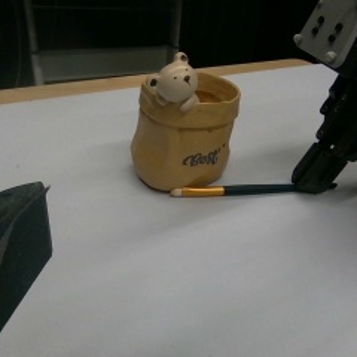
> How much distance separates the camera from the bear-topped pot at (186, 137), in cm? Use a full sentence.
The camera is separated from the bear-topped pot at (186, 137) by 23.5 centimetres.
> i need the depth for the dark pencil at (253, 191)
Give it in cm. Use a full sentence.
The estimated depth of the dark pencil at (253, 191) from the camera is 27.3 centimetres.
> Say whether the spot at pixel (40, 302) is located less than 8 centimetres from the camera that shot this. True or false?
False.
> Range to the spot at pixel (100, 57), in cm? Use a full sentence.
The depth of the spot at pixel (100, 57) is 170.3 centimetres.
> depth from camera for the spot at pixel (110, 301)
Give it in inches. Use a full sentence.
Relative to the camera, the spot at pixel (110, 301) sits at a depth of 7.1 inches.
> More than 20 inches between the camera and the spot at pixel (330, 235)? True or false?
False.
